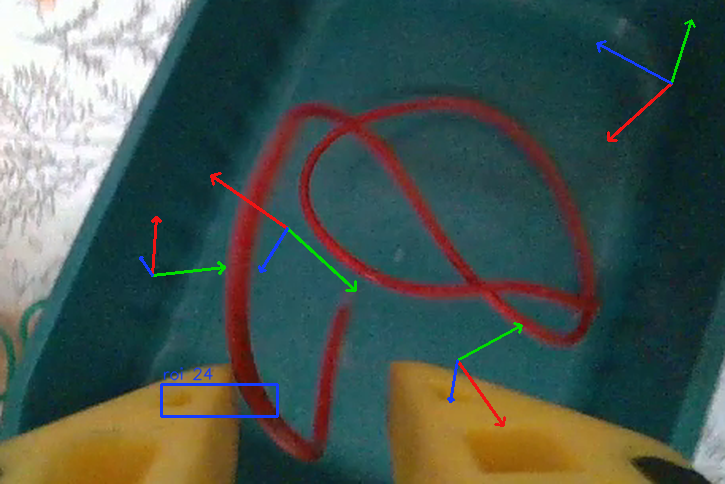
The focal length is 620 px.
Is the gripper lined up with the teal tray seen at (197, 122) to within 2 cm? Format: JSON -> {"answer": false}
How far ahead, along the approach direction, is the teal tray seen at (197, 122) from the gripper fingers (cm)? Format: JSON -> {"answer_cm": 12.3}
